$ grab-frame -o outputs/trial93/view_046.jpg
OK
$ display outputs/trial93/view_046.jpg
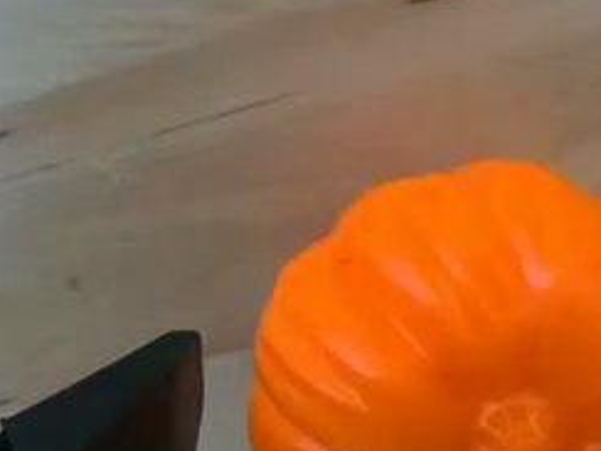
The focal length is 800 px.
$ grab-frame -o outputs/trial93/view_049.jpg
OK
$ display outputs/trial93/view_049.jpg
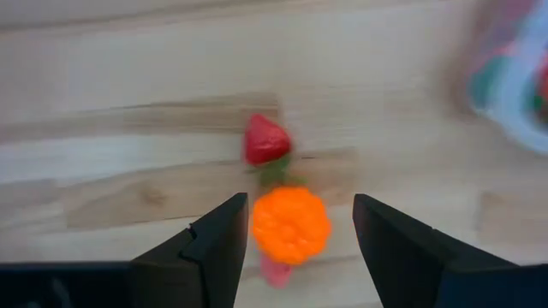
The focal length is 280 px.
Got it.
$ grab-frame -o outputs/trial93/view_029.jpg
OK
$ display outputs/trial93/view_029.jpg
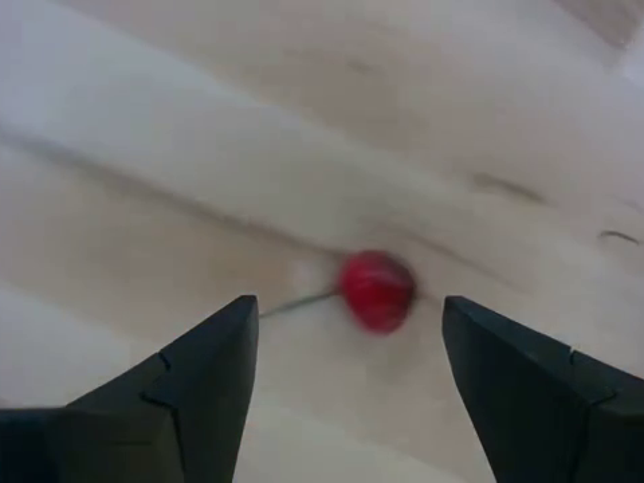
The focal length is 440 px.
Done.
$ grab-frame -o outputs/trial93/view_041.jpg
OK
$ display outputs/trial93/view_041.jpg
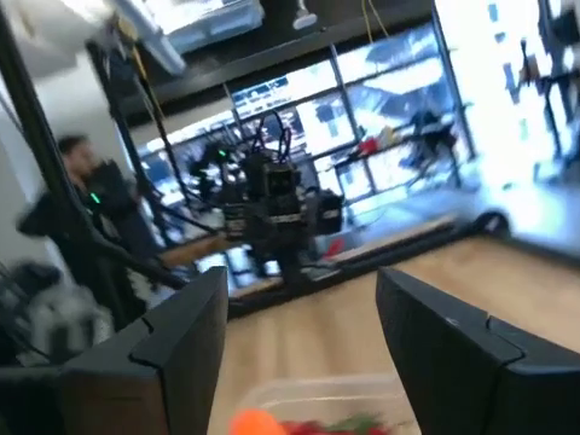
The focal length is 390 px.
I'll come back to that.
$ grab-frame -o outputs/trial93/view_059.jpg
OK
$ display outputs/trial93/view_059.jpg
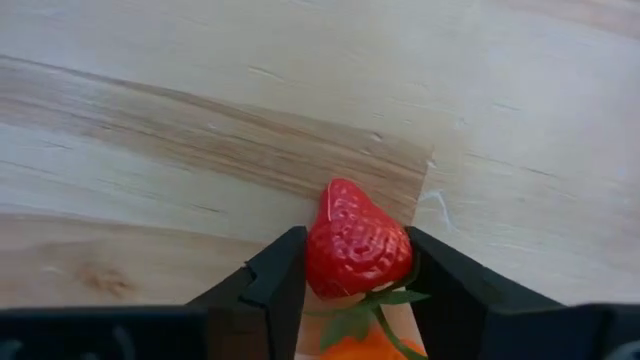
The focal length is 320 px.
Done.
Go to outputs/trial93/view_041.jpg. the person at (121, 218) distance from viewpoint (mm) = 1956
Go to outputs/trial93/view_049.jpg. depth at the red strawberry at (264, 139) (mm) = 170
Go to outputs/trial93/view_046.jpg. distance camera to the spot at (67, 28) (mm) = 101
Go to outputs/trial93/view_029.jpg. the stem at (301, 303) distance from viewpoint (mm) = 140
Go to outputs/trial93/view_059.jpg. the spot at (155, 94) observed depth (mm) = 94
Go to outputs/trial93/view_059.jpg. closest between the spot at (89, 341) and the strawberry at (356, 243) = spot at (89, 341)
